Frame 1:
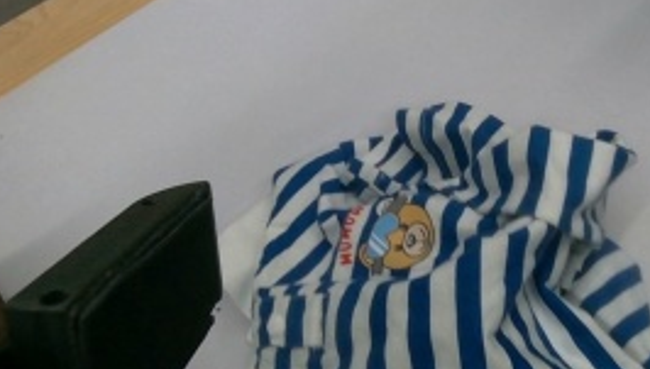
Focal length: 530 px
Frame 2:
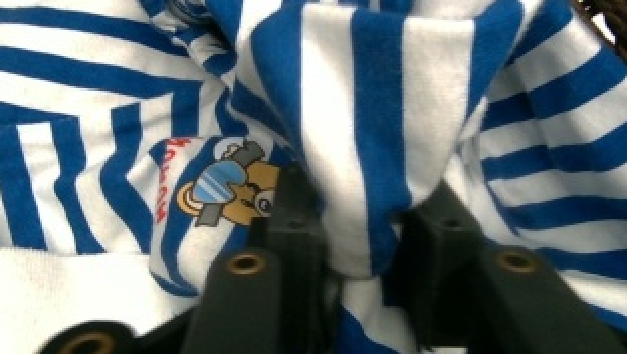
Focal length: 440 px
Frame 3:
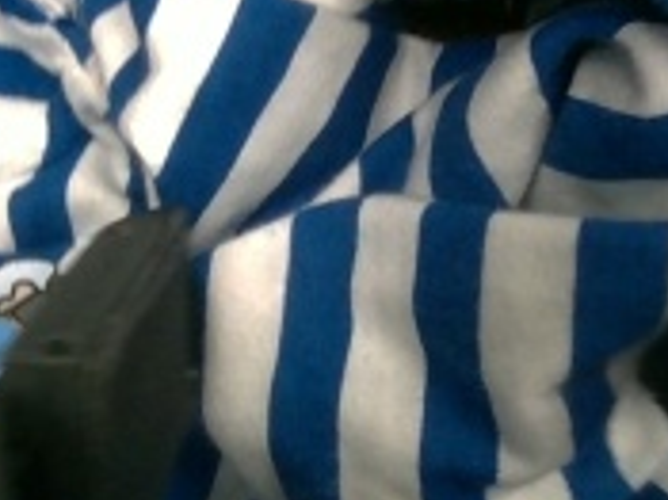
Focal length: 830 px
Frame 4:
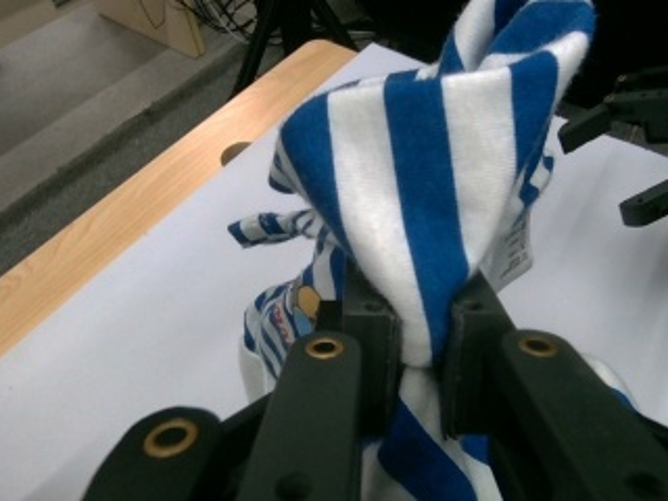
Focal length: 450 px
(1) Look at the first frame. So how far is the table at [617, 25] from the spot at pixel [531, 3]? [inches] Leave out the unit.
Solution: 2.5
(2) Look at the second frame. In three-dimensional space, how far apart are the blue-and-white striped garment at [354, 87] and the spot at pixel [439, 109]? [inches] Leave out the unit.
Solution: 0.6
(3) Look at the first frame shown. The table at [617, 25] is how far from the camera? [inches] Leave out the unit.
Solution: 13.7
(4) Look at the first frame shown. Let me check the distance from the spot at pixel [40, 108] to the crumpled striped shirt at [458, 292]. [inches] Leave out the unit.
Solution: 12.2
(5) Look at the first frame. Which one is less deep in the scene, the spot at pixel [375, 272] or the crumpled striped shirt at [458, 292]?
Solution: crumpled striped shirt at [458, 292]
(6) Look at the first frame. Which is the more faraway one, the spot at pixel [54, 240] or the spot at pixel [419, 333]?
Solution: spot at pixel [54, 240]
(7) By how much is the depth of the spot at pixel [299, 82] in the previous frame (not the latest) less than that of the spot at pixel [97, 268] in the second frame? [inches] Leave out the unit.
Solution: 0.9
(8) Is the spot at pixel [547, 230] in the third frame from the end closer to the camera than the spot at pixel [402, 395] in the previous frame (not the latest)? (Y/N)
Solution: N
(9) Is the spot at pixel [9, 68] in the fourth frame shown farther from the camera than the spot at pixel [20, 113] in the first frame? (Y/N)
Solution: Y
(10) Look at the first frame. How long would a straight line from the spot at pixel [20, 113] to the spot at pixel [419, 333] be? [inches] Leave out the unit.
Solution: 12.2
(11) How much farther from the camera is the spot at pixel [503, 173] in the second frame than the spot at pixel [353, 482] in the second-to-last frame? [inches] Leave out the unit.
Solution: 1.5
